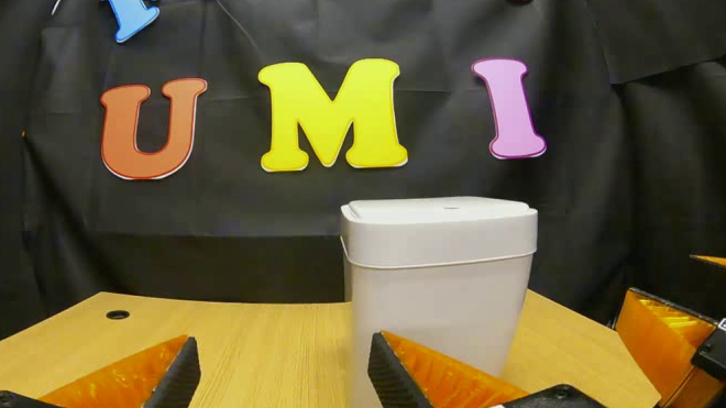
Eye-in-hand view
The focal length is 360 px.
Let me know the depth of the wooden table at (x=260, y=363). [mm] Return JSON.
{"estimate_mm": 467}
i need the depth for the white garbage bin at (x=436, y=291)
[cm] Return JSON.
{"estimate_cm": 30}
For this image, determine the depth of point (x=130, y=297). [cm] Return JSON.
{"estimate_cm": 66}
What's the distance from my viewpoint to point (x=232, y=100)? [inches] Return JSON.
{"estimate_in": 30}
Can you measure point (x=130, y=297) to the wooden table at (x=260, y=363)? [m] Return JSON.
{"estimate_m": 0.43}
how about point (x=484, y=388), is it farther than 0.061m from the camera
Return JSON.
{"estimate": true}
